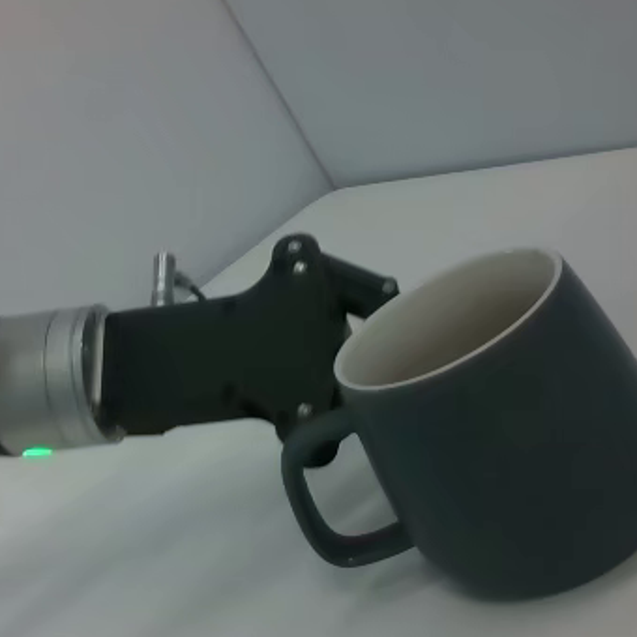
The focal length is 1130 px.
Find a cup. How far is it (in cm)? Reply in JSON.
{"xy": [525, 437], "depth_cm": 34.0}
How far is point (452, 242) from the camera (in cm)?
68.5
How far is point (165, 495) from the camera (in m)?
0.60
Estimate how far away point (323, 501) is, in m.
0.50
